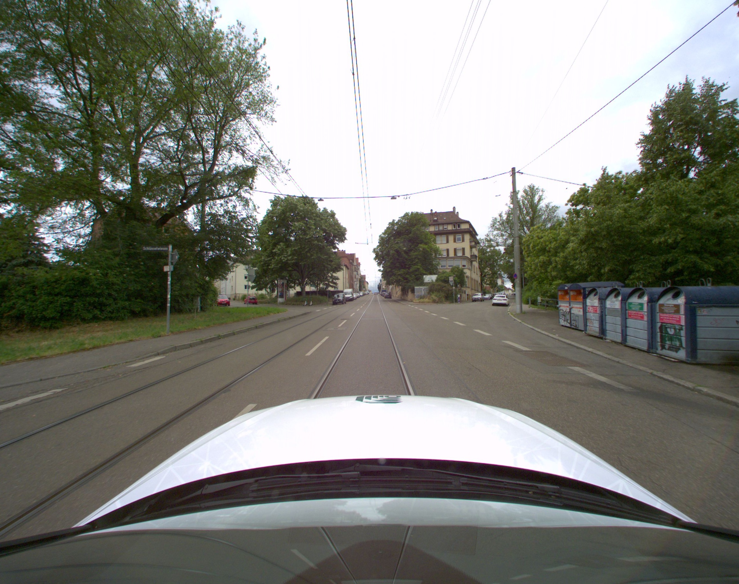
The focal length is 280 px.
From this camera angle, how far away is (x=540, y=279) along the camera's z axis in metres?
25.1

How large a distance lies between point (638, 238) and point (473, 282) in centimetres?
5859

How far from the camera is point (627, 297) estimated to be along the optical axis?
26.0ft

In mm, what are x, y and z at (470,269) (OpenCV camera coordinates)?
(22523, -4760, 64812)

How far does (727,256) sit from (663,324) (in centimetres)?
637

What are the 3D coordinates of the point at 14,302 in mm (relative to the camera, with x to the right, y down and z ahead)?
(-13942, 464, 10716)

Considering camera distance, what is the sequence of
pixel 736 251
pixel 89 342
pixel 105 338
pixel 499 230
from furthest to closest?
pixel 499 230, pixel 736 251, pixel 105 338, pixel 89 342

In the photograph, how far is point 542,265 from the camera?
61.1ft

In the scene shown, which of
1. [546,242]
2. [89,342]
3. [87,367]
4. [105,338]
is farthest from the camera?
[546,242]

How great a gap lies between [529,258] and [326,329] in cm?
1637

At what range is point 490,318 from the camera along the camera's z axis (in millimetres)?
17729

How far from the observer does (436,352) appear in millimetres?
7205

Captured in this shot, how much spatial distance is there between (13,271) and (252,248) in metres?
37.7

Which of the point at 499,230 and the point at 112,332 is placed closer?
the point at 112,332

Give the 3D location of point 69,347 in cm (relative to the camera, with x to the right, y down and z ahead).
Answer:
(-840, 155, 760)

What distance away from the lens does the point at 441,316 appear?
18201mm

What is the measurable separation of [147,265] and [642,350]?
19.7m

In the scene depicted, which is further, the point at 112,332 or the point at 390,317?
the point at 390,317

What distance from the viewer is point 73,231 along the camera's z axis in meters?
11.4

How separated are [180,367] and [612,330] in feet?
39.4

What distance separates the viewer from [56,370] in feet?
19.7

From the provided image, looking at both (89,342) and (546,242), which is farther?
(546,242)

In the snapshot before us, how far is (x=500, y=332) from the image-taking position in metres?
11.2
